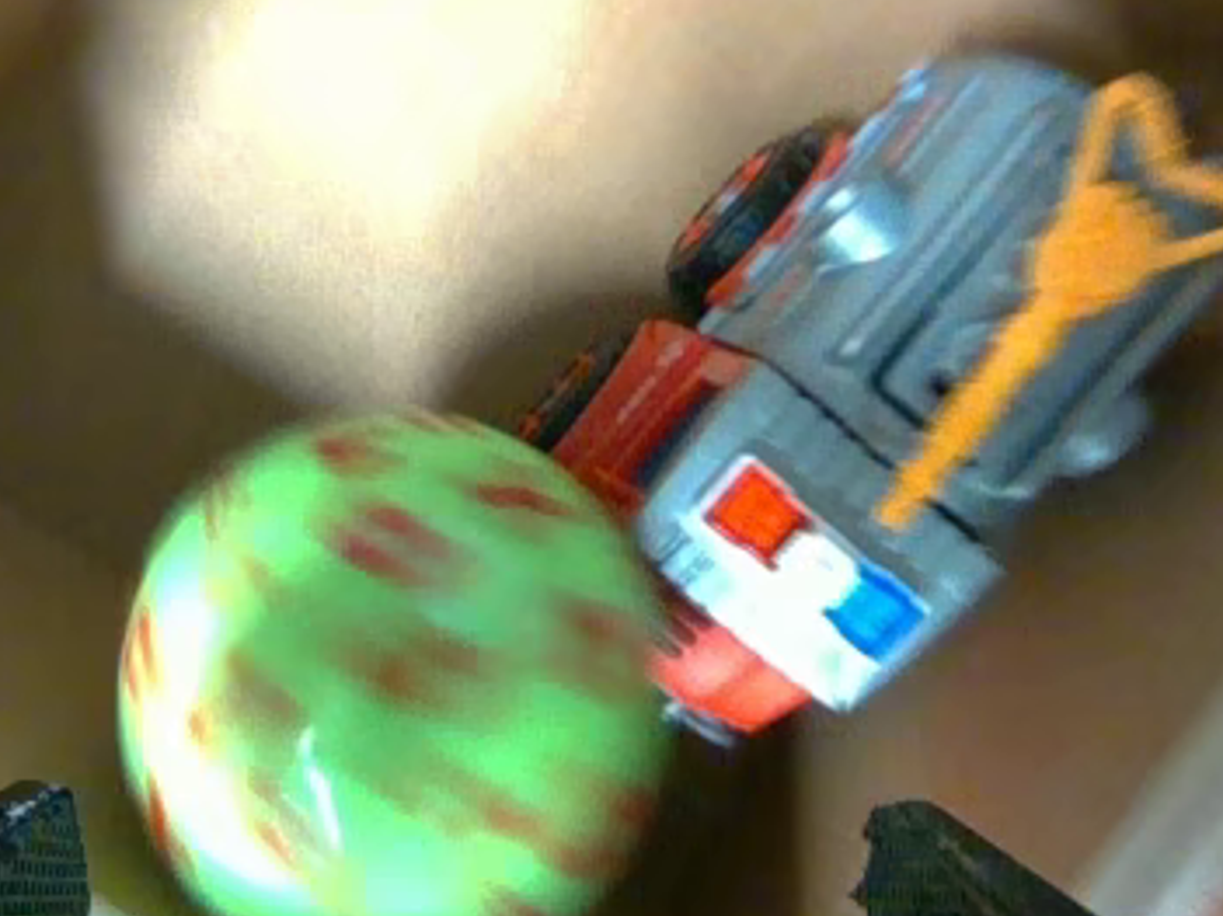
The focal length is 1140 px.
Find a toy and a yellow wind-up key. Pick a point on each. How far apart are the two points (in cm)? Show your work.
Toy: pixel (945, 266), depth ≈ 13.7 cm
Yellow wind-up key: pixel (1099, 252), depth ≈ 12.7 cm
Offset across the image ≈ 1.3 cm
Depth offset = 13.7 − 12.7 = 1.0 cm
Straight-line distance = √(offset across the image² + depth offset²) = √(1.3² + 1.0²) = 1.6 cm
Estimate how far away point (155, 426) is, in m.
0.21
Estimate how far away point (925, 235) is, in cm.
13.9
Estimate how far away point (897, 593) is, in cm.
13.7
